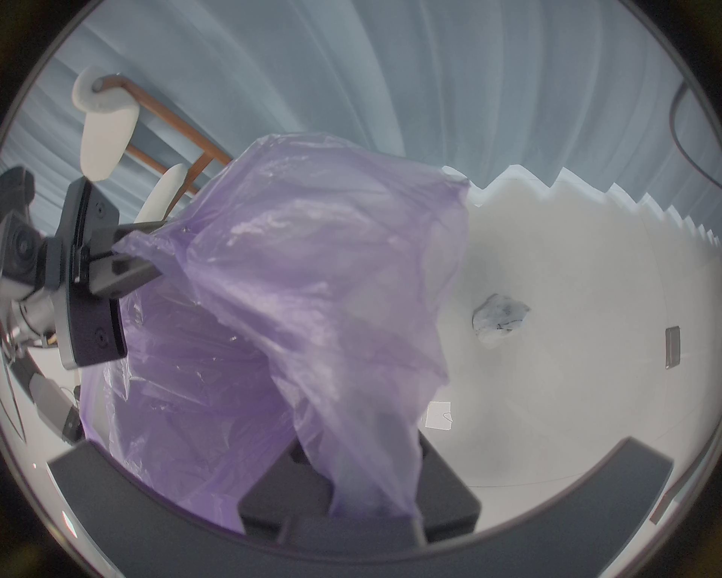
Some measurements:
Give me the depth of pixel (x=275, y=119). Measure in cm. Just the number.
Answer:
37.2
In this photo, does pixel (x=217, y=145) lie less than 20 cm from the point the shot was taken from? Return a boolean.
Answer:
false
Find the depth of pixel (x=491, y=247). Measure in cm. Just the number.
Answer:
40.4
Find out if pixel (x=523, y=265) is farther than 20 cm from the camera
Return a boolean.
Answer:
true
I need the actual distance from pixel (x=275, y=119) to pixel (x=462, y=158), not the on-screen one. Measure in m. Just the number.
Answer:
0.499
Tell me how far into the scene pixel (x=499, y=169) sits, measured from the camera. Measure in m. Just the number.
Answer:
0.407
